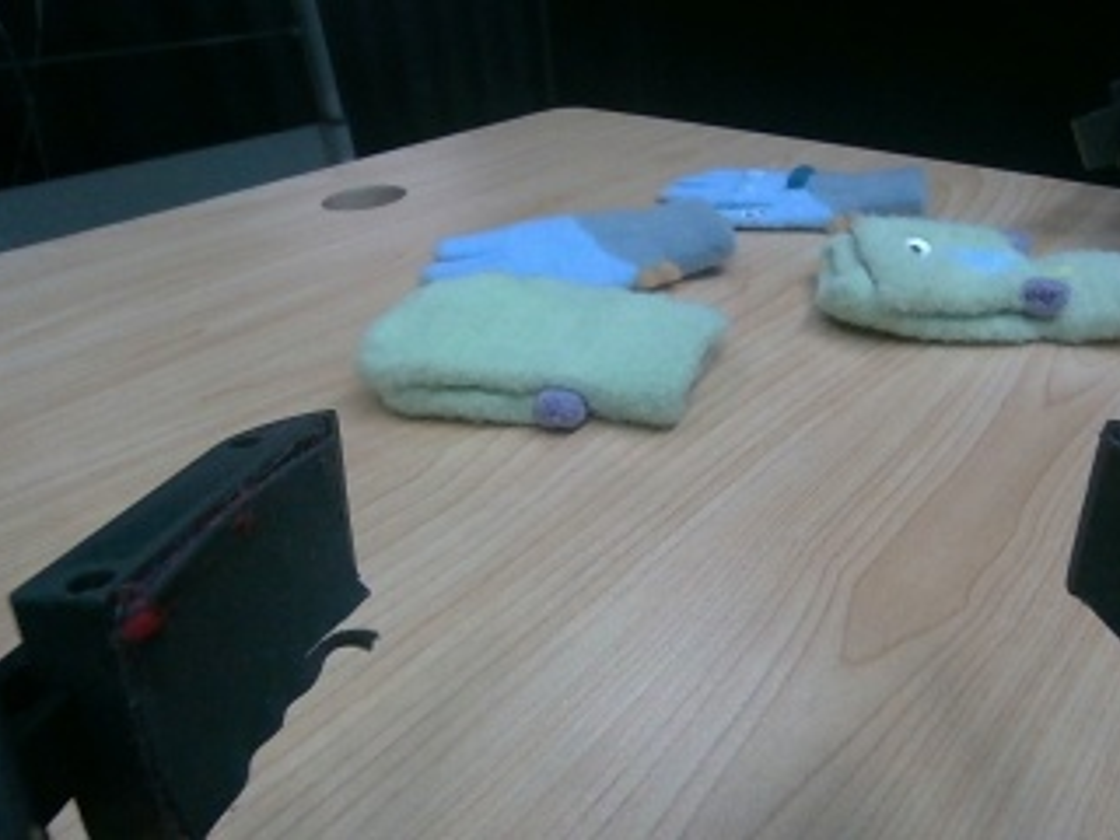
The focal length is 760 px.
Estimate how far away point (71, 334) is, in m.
0.314
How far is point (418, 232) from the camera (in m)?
0.399
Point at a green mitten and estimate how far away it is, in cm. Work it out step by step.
Position in the image: (533, 351)
Edges: (364, 335), (702, 368)
Apparent span = √((702 - 364)² + (368 - 335)²) = 340 px
Actual span ≈ 10.9 cm
Depth = focal length × actual span / apparent span = 760 × 10.9 / 340 = 24.4 cm
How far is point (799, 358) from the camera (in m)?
0.271
